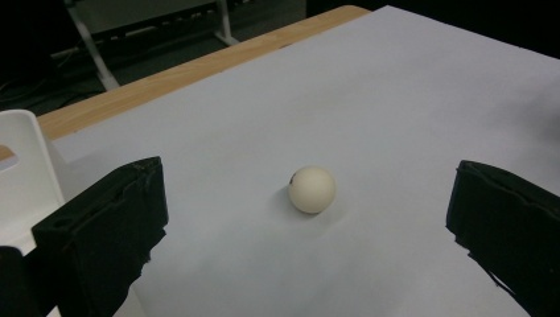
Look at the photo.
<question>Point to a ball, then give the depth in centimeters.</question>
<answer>(312,190), 22.8 cm</answer>
